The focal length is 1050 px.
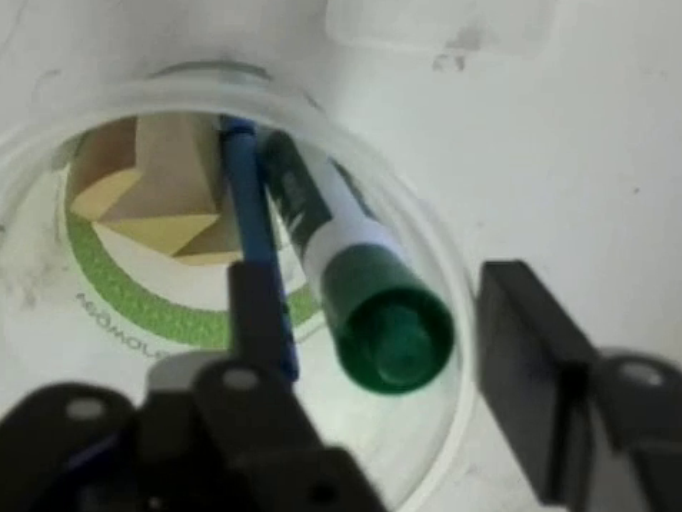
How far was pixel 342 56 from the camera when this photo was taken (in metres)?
0.27

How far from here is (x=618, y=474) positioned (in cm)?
11.7

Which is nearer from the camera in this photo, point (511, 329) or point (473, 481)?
point (511, 329)

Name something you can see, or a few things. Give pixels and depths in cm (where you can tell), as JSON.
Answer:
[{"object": "tan faceted block", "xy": [162, 193], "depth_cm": 24.7}, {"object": "thin blue stick", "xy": [249, 193]}, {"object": "marker", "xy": [375, 311], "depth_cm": 17.3}]

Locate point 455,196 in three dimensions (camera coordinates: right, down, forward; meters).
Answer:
(0.030, -0.016, 0.286)

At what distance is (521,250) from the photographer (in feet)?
0.97

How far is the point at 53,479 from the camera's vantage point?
105 millimetres

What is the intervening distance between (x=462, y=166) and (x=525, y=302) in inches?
5.05

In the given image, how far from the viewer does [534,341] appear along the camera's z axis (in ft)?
0.50

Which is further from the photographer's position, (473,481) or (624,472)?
(473,481)

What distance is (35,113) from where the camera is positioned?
0.872 feet

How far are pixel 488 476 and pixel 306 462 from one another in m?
0.23

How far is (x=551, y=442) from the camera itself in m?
0.15

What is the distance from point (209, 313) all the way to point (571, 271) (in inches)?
3.91

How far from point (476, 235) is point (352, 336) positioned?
12.6 centimetres

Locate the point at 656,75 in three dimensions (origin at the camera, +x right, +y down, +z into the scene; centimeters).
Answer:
(7.8, -4.6, 27.4)

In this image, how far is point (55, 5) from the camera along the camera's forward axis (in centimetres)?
25.5
